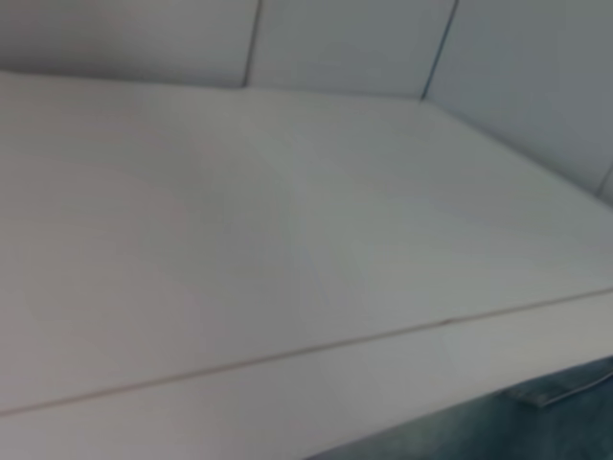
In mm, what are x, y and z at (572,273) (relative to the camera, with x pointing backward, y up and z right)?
(-608, -42, 281)

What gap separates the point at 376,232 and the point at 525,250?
0.170 meters

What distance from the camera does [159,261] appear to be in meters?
0.465

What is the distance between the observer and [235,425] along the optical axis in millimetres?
338

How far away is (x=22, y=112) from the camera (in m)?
0.652

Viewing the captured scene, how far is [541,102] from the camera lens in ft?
3.016

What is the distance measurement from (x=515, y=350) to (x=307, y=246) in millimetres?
195

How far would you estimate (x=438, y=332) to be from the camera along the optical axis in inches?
18.31

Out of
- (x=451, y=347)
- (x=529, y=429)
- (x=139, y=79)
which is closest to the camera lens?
(x=529, y=429)

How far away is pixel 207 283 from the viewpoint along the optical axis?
45.3 centimetres

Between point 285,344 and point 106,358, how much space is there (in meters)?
0.119

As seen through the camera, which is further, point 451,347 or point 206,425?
point 451,347

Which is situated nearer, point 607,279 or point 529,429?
point 529,429

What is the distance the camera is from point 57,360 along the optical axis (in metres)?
0.352

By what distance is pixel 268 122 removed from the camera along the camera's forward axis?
2.650ft

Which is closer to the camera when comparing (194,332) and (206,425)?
(206,425)

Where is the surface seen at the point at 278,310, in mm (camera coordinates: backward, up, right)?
(-442, -59, -16)

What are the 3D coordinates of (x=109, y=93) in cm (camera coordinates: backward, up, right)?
(-76.4, 18.2, -24.7)

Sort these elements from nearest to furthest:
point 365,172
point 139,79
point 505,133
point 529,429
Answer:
point 529,429 < point 365,172 < point 139,79 < point 505,133

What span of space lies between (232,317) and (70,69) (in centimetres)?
52.1

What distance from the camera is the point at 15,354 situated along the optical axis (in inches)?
13.76

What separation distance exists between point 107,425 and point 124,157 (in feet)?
1.166

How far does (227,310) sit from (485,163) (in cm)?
56.5
